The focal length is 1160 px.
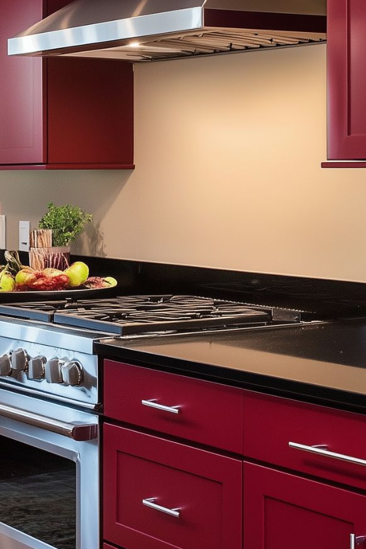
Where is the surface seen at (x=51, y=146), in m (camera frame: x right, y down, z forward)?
(-0.44, -0.43, 3.87)

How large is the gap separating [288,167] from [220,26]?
0.63 m

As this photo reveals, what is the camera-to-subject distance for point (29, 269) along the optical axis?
12.3 ft

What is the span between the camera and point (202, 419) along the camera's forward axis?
2479 mm

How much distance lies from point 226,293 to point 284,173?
43 centimetres

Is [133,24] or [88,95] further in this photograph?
[88,95]

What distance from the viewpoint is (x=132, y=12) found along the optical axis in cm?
309

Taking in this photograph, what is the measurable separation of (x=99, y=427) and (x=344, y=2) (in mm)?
1157

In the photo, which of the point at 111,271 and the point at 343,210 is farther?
the point at 111,271

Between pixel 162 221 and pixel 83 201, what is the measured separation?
1.68 feet

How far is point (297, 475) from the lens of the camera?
227 centimetres

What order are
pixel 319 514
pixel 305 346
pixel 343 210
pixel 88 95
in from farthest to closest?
pixel 88 95 → pixel 343 210 → pixel 305 346 → pixel 319 514

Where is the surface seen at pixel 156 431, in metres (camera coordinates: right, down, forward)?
(-0.06, 0.35, 2.63)

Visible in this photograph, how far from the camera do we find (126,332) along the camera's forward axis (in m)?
2.81

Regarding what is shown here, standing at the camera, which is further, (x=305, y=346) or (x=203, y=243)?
(x=203, y=243)

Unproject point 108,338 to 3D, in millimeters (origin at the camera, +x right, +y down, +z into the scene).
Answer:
(-178, 150, 2779)

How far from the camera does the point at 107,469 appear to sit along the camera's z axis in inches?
110

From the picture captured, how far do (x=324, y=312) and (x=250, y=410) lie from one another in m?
0.92

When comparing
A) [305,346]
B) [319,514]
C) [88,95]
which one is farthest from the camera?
[88,95]

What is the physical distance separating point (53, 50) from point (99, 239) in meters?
0.96

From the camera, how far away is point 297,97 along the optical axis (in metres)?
3.31

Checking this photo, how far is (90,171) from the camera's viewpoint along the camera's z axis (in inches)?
167

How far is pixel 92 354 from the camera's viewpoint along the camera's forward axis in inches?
109
